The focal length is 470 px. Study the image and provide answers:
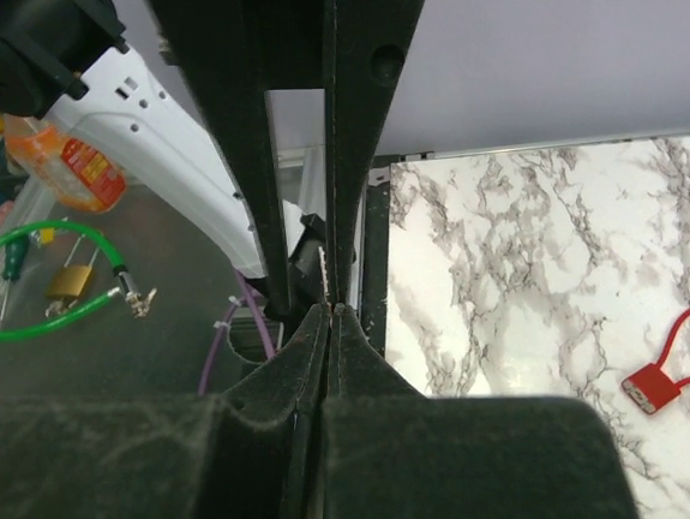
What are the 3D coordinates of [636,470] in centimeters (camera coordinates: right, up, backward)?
(24.2, -17.5, -38.5)

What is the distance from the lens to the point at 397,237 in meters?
0.575

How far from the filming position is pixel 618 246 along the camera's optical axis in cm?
50.5

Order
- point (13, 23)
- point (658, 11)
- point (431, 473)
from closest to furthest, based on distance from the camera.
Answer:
point (431, 473) → point (13, 23) → point (658, 11)

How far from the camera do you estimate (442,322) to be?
1.638ft

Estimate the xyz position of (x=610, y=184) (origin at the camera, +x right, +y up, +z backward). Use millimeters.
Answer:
(317, 90, -552)

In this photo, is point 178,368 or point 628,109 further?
point 628,109

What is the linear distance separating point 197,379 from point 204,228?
8.44 inches

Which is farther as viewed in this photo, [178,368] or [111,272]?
[111,272]

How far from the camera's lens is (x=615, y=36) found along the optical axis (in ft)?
1.740

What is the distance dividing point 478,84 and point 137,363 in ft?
1.761

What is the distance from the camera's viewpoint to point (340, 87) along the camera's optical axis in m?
0.107

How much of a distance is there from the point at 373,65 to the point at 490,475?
94mm

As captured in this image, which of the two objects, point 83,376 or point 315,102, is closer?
point 83,376

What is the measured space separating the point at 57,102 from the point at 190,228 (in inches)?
14.26

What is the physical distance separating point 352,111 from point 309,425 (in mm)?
86

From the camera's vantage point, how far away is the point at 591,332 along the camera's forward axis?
45.8 centimetres

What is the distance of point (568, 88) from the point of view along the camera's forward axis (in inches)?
23.12

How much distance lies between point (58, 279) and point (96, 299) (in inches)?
3.49

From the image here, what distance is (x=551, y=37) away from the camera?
1.762 feet

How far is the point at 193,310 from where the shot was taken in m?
0.573

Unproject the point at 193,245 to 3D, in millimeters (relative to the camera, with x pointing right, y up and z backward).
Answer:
(-202, 19, -634)

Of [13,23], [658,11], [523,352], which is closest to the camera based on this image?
[13,23]
